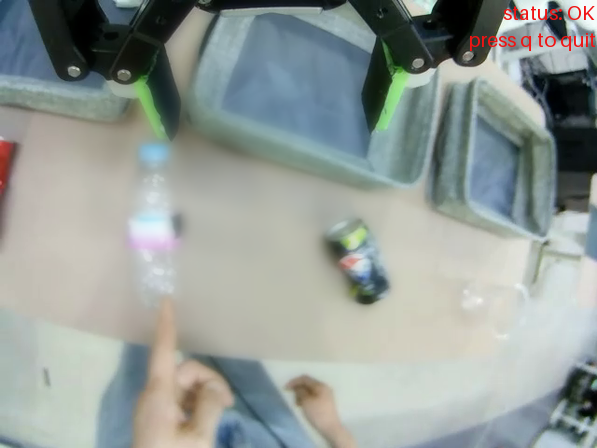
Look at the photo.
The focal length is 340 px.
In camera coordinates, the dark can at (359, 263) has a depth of 419 millimetres.
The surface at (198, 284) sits 384 millimetres from the camera.
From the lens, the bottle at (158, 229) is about 313 millimetres away.
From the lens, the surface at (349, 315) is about 473 millimetres away.
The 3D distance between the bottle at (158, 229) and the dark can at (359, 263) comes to 241 millimetres.
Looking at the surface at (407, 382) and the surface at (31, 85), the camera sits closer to the surface at (31, 85).
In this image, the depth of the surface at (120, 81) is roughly 101 millimetres.
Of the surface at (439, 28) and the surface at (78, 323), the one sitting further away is the surface at (78, 323).
